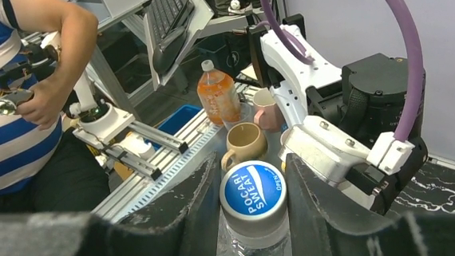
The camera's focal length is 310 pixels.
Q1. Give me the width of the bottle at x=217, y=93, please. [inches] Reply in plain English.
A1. 4.1 in, roughly.

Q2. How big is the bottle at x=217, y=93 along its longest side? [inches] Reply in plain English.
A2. It's 6.6 in long.

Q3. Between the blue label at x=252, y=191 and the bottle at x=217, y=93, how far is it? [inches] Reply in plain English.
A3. About 29.6 in apart.

